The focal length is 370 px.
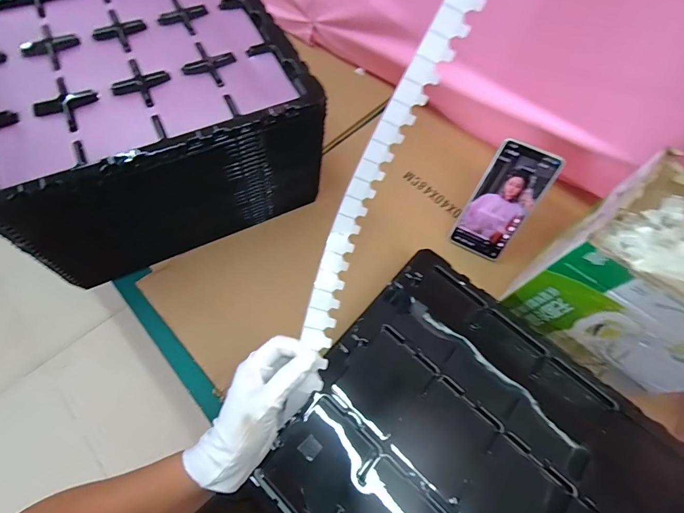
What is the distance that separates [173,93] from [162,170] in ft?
0.300

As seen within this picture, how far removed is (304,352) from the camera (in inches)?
14.11

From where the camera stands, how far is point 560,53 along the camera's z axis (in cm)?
50.9

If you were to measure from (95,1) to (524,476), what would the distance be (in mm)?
742

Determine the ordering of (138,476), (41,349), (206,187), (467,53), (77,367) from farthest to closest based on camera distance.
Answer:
(41,349), (77,367), (467,53), (206,187), (138,476)

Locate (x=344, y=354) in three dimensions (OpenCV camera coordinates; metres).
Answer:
(0.001, 0.111, 0.434)

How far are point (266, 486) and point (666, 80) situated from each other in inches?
25.76

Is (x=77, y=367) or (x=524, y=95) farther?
(x=77, y=367)

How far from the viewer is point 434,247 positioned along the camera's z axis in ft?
1.881

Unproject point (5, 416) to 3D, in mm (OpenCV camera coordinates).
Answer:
(-998, 472, 1063)

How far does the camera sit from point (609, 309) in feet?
1.357

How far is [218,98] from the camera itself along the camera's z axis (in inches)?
15.77

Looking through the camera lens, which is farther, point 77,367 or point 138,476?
point 77,367

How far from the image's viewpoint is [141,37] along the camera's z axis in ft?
1.438

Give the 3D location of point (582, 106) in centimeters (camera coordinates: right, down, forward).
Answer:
(33.0, -20.8, 53.5)

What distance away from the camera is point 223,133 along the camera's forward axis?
0.382 m

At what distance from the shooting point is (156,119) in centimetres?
38.3

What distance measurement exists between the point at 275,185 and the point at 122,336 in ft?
3.011

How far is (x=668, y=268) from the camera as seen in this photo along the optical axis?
417mm

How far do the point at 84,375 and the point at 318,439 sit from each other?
1.070 m

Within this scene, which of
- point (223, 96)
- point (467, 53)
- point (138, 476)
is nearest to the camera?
point (138, 476)

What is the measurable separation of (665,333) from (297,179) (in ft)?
1.413

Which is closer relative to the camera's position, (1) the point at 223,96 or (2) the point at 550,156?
(1) the point at 223,96
